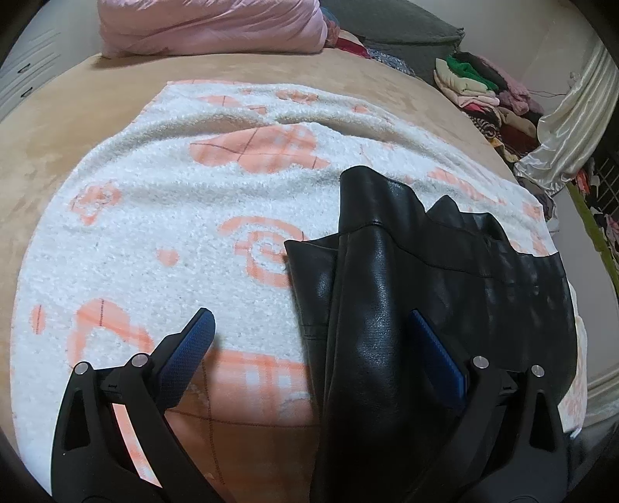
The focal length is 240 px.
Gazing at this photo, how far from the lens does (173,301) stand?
0.426 ft

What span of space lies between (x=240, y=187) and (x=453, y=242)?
0.187 meters

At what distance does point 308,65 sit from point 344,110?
1.299ft

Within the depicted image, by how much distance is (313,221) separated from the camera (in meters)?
0.201

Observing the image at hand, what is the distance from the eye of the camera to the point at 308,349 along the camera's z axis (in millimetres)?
129

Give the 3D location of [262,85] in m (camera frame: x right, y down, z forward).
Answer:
(-0.077, -0.269, 0.327)

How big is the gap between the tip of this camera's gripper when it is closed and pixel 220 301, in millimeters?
57

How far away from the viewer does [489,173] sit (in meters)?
0.493

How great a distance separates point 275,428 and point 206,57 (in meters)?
0.741

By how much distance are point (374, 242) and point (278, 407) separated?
0.109 m

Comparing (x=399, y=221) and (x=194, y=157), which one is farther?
(x=194, y=157)

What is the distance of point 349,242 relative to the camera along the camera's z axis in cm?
13.0

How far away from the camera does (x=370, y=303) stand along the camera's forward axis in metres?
0.108

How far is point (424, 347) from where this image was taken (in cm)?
8.9

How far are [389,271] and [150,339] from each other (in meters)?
0.143

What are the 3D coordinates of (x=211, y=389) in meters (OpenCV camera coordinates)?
(-0.055, 0.081, 0.109)

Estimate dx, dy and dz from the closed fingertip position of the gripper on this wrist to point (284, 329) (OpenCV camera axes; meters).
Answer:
(-0.015, 0.018, 0.013)

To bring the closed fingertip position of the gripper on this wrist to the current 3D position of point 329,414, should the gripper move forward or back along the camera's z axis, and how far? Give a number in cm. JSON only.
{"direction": "back", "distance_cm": 4.0}

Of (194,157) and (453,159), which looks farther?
(453,159)

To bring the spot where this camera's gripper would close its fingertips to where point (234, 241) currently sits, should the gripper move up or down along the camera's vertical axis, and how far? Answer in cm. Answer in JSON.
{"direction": "up", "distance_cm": 3.9}

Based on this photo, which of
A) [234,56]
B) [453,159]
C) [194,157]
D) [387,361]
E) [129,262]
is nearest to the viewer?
[387,361]

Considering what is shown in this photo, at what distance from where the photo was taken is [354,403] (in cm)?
8.8

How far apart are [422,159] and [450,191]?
7.2 centimetres

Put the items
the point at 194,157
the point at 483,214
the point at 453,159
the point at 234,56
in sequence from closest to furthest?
the point at 194,157, the point at 483,214, the point at 453,159, the point at 234,56

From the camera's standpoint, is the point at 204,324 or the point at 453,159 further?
the point at 453,159

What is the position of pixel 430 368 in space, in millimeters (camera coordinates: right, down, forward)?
(50, 51, 80)

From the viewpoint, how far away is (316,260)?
149 mm
